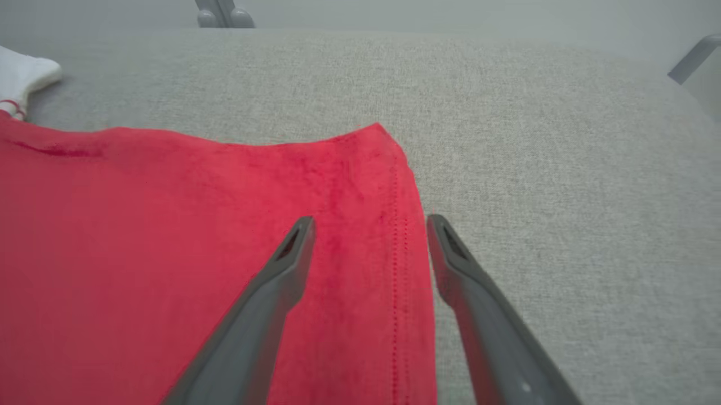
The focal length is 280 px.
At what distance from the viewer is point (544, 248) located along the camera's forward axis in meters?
0.136

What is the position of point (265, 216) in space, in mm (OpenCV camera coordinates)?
(-47, 7, 138)

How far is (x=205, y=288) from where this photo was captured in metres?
0.120

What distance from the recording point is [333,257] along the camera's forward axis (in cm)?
12.6

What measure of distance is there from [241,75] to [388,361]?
0.207 meters

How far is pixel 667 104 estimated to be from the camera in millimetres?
204

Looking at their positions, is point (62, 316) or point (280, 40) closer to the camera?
point (62, 316)

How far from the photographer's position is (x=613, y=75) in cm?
21.8

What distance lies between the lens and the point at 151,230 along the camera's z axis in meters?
0.133

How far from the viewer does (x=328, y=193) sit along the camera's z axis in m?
0.145

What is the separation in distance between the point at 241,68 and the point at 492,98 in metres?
0.184

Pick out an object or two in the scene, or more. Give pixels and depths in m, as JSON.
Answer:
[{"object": "stitched hem", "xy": [405, 270], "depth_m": 0.124}, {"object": "red T-shirt", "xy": [140, 253], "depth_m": 0.127}]

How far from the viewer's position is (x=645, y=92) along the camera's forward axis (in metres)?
0.209

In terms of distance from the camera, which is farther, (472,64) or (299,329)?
(472,64)

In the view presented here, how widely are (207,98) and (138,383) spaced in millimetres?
164

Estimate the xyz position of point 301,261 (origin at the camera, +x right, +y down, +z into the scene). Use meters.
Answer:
(-0.018, 0.019, 0.087)

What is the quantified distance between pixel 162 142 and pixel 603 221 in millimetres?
244

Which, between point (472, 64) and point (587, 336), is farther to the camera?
point (472, 64)
